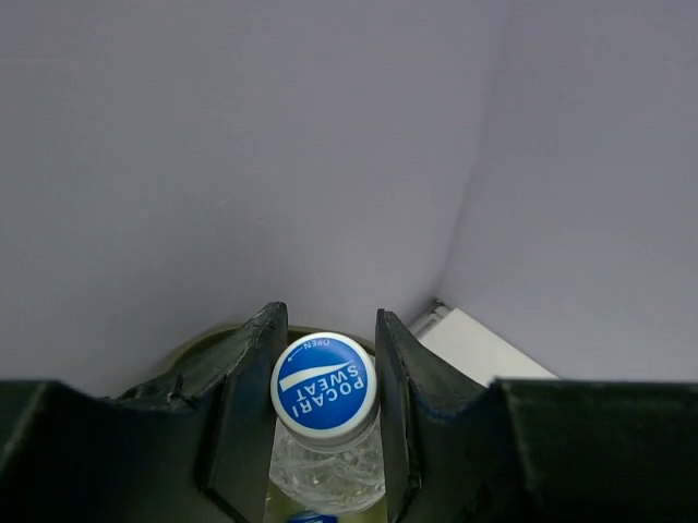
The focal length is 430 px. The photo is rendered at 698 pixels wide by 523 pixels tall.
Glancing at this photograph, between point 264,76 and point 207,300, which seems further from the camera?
point 207,300

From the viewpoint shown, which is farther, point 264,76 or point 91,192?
point 264,76

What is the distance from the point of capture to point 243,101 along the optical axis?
0.34m

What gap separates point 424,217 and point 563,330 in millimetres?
309

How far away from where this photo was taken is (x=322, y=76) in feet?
1.24

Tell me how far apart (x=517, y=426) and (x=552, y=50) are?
2.026 feet

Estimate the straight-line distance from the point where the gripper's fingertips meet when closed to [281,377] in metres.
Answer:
0.04

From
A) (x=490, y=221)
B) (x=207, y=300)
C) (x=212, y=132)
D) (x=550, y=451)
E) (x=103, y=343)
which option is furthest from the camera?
(x=490, y=221)

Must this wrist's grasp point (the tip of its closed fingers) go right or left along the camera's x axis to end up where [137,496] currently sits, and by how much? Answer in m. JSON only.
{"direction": "left", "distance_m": 0.020}

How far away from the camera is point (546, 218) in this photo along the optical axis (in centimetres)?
64.6

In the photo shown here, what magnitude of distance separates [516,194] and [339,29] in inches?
16.26

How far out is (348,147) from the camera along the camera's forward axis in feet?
1.50

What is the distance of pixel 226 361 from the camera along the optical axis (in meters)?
0.09

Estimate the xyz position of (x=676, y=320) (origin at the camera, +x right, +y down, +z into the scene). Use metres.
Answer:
(0.446, 0.075, 0.576)

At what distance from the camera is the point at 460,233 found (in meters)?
0.79

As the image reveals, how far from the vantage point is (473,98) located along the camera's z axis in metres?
0.58

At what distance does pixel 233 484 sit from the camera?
81 millimetres

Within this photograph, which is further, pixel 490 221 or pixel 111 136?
pixel 490 221

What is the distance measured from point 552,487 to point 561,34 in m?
0.62

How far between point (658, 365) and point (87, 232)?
0.74 metres

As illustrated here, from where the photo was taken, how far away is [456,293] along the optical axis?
0.87 metres

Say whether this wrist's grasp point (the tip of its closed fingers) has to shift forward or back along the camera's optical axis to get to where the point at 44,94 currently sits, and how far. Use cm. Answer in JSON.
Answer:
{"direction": "forward", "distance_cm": 9.2}

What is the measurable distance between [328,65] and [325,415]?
344 mm

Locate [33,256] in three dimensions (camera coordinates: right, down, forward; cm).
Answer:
(-21.3, -0.6, 28.6)

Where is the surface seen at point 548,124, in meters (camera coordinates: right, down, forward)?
(0.270, -0.191, 0.577)

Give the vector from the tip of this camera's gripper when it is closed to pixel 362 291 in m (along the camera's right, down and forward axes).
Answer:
(0.027, 0.023, 0.517)

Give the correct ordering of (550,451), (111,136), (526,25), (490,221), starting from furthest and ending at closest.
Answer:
(490,221), (526,25), (111,136), (550,451)
